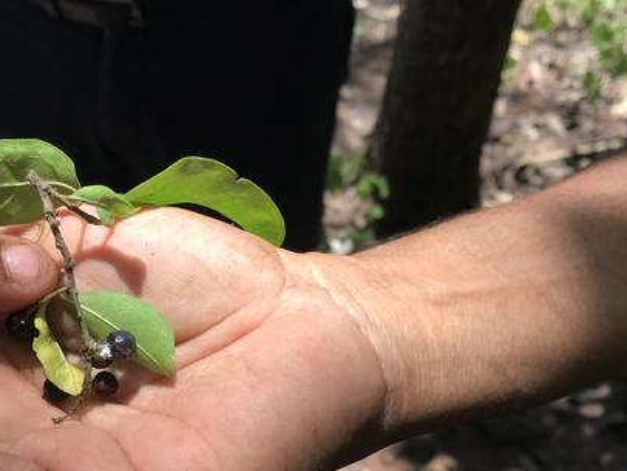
What's the minimum gripper opening that fits around the thin stem? A rough figure will do.
3 mm
How distant is the yellowing leaf at 54,355 from the thin stem at 67,274? A rough figure will do.
25 mm
Please estimate the real-world length of the yellowing leaf at 54,355, taking its longest visible dimension.
a. 17 mm
b. 7 mm
c. 11 mm
d. 27 mm
d
how long is the cluster of berries at 96,355
a. 62 mm
b. 21 mm
c. 107 mm
d. 37 mm
d
Looking at this picture, how long is the thin stem?
a. 36 mm
b. 67 mm
b
